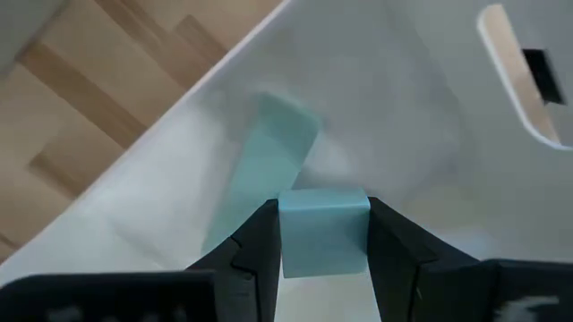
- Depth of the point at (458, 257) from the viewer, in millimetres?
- About 63 millimetres from the camera.
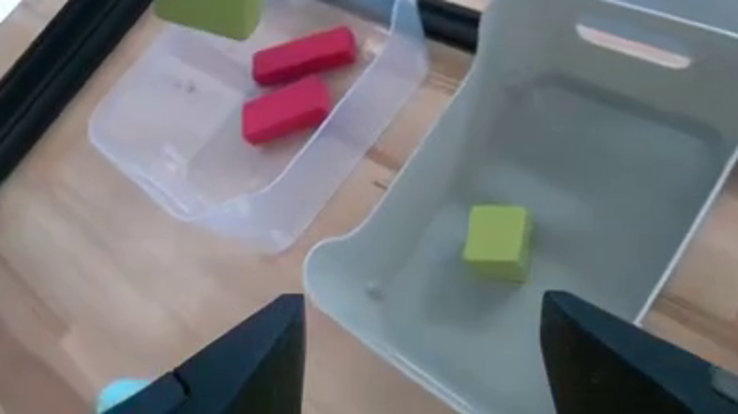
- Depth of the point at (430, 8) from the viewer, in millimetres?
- About 424 millimetres from the camera.
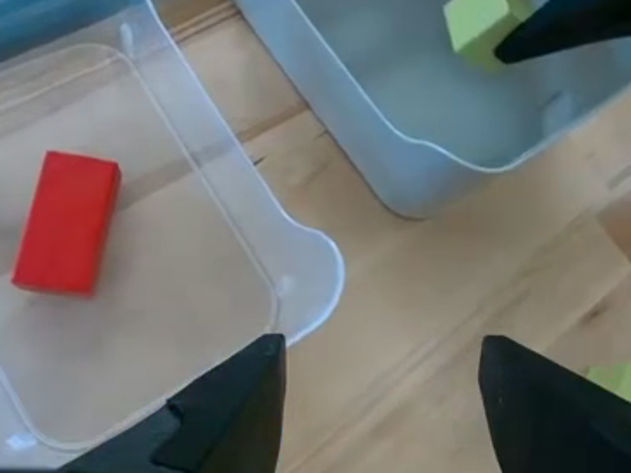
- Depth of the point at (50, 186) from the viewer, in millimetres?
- About 250 millimetres from the camera.
